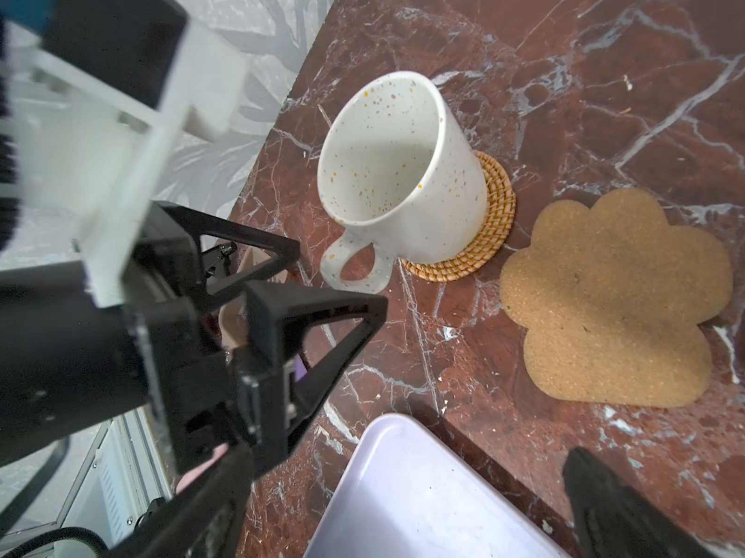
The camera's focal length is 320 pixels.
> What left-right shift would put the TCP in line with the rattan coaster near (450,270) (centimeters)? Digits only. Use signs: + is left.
-4.0
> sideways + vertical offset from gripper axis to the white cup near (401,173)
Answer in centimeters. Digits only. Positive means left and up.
[-0.2, 4.7]
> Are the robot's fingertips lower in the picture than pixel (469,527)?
no
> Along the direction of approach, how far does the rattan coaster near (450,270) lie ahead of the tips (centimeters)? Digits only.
16.1
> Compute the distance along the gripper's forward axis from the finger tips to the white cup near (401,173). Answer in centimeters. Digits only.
19.3
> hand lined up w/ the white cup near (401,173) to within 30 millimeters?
no
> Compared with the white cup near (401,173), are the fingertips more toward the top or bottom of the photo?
bottom
